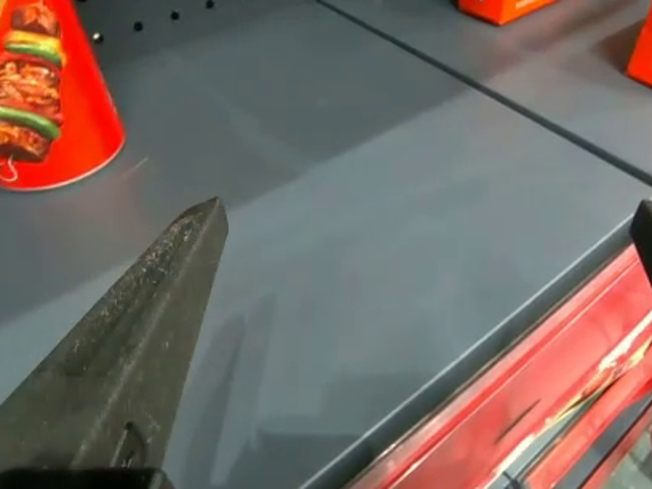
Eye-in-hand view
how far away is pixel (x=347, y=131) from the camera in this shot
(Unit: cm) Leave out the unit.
27.1

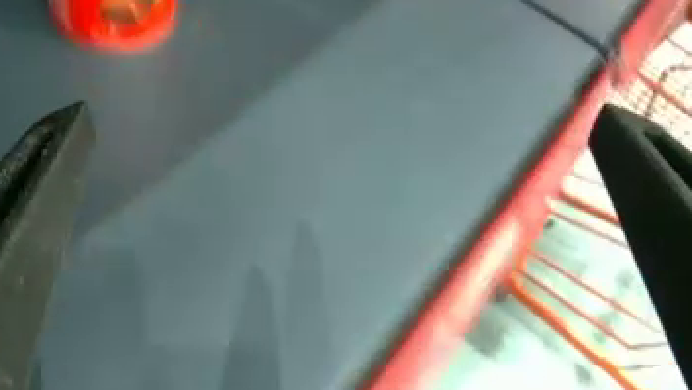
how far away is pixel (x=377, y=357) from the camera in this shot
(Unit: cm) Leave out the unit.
27.3

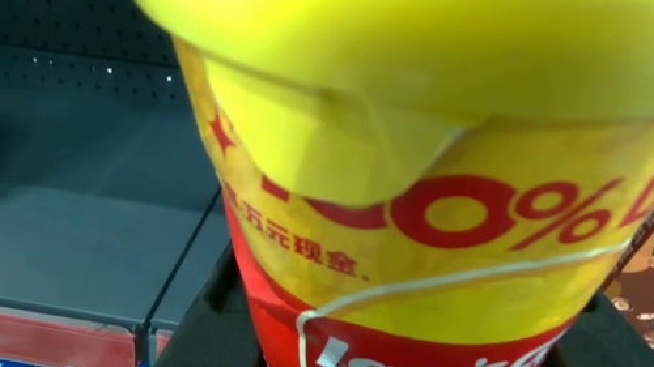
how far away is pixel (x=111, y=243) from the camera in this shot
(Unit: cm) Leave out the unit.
36.4

